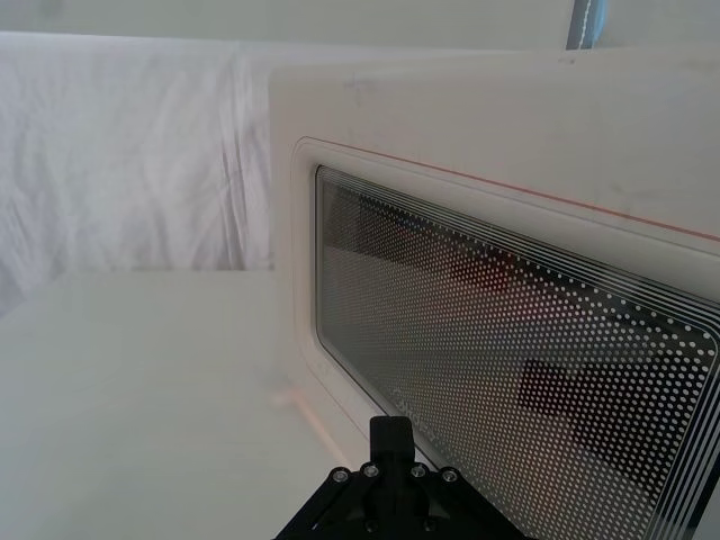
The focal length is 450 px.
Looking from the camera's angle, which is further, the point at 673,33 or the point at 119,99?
the point at 673,33

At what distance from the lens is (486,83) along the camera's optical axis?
6.19 inches

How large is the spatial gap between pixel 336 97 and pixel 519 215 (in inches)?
4.71

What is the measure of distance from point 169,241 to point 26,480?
42.1 centimetres

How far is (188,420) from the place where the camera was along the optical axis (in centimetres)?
34.9

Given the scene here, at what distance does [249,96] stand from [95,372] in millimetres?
405

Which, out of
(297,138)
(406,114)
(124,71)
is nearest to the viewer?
(406,114)

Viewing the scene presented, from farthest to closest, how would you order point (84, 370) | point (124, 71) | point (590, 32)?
point (590, 32)
point (124, 71)
point (84, 370)

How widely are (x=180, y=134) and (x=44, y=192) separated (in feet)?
0.693

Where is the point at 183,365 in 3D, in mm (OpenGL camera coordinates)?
(-167, -88, -415)

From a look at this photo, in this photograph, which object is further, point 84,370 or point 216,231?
point 216,231

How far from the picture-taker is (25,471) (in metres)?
0.298

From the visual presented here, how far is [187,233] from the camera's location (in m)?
0.665

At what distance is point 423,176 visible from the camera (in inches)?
7.17

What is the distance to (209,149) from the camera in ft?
2.065

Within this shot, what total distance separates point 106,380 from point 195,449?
5.12 inches

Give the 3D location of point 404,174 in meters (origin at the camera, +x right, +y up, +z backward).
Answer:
(0.018, 0.041, -0.190)

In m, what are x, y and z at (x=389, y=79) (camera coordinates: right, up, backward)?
(0.011, 0.081, -0.188)

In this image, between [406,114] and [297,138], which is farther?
[297,138]

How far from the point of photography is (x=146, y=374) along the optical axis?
1.315ft

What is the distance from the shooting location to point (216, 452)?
0.319 meters

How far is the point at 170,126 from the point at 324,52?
236 mm

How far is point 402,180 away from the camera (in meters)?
0.192
